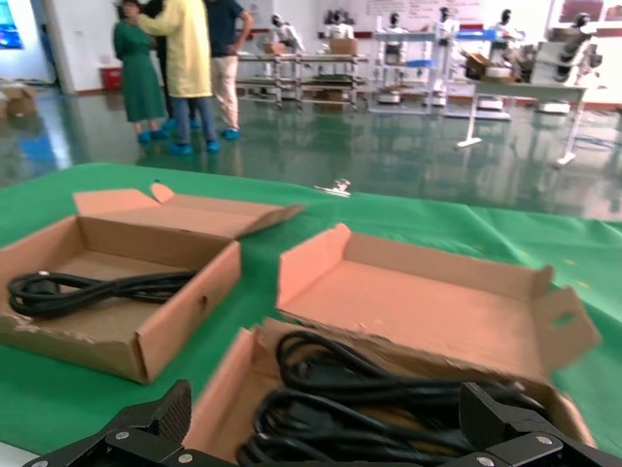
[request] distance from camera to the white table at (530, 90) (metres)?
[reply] 2.720 m
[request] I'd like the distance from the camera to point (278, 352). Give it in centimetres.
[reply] 31.9 cm
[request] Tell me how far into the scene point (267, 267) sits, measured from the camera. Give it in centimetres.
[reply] 48.1 cm
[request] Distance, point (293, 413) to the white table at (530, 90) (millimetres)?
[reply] 3140 mm
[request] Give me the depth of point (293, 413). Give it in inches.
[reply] 10.6 in
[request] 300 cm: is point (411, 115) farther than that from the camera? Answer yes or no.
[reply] yes
